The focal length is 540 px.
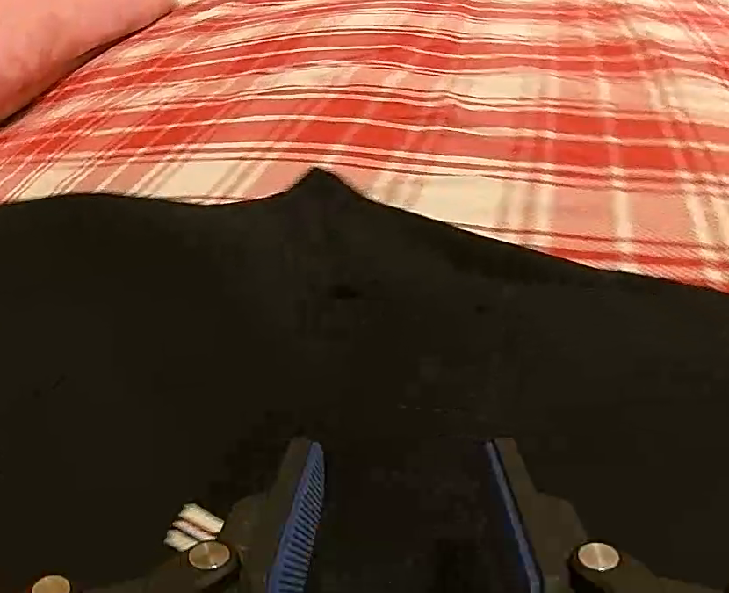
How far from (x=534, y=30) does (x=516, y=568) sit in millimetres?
555

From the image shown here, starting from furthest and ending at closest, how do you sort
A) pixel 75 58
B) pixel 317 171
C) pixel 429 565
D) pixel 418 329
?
pixel 75 58
pixel 317 171
pixel 418 329
pixel 429 565

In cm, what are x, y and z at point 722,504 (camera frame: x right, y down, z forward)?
(10.4, 6.1, 12.5)

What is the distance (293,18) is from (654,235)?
0.57m

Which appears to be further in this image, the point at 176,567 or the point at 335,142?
the point at 335,142

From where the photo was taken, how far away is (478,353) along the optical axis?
7.12 inches

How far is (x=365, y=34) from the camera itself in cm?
52.8

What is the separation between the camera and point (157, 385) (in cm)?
19.1

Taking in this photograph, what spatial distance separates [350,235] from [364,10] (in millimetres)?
488

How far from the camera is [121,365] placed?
0.20 meters

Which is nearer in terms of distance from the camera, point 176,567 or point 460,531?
point 176,567

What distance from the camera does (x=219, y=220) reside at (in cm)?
25.1

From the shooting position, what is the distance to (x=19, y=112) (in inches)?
24.56

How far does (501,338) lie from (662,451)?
0.07 metres

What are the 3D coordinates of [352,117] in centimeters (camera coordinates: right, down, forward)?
(-0.9, -12.9, 37.4)

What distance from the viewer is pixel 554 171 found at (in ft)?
0.95

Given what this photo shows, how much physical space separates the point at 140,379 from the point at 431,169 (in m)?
0.20

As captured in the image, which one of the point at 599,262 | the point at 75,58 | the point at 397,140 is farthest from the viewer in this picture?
the point at 75,58

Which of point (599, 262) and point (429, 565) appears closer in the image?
point (429, 565)

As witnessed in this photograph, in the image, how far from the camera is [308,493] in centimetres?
10.1

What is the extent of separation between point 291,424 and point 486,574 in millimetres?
79

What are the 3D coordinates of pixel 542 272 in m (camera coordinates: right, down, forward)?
(0.071, -0.010, 0.210)

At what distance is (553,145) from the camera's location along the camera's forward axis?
311 millimetres
